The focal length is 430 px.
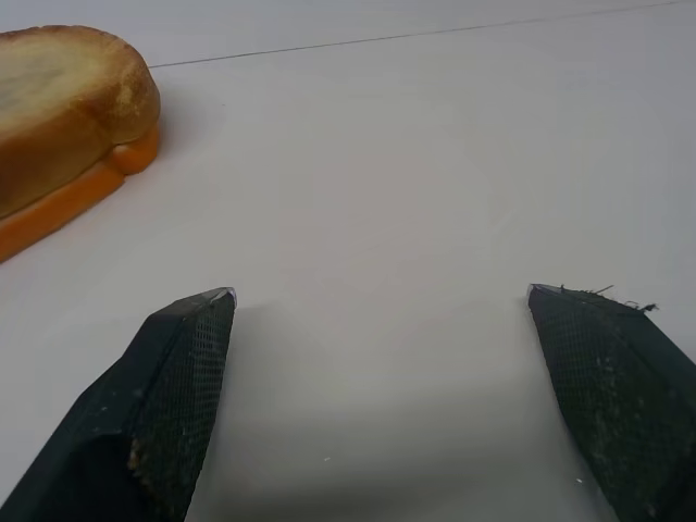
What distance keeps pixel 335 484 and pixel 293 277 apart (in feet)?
0.170

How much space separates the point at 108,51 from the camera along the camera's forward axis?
154mm

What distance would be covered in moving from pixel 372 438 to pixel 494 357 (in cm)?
3.3

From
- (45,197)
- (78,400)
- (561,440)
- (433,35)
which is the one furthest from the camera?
(433,35)

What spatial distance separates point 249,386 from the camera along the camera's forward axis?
9.5cm

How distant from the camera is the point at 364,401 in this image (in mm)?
92

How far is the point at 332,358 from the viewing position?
0.099m

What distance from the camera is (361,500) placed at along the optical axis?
83 millimetres

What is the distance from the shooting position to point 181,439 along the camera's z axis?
2.76 inches

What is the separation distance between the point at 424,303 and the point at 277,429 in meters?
0.045

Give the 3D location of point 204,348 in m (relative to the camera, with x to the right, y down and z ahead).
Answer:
(-0.027, 0.016, 0.082)

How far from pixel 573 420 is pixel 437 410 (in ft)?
0.085

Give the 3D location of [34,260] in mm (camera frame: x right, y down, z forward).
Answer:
(-94, -1, 127)

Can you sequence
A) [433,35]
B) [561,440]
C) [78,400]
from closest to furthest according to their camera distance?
[78,400], [561,440], [433,35]

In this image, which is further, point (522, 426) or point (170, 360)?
point (522, 426)

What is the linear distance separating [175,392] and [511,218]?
10.0 cm

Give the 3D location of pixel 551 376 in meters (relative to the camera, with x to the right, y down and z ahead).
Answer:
(0.043, 0.024, 0.092)

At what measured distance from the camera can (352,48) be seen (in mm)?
217

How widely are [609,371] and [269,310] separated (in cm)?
7.4

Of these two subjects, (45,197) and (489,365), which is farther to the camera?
(45,197)

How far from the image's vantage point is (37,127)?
0.437 feet

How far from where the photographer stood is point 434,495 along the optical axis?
83mm
